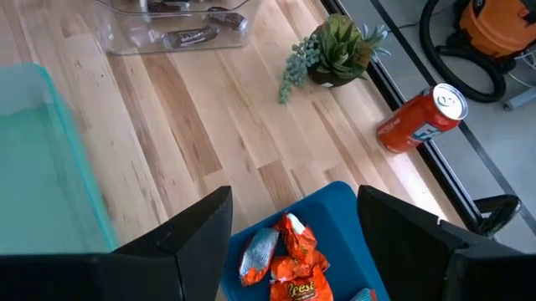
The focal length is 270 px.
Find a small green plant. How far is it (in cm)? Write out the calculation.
Position in the image: (336, 51)
Opposite edges: (286, 65), (387, 34)
Span in the image = √((387 − 286)² + (65 − 34)²) = 106 px
Physical span ≈ 15.9 cm
Distance from the camera = focal length × physical span / span in the image = 270 × 15.9 / 106 = 40.5 cm
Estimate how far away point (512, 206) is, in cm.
42.0
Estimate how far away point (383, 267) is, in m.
0.09
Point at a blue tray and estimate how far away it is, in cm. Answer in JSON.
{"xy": [327, 209], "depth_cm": 39.2}
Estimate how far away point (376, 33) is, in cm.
40.2
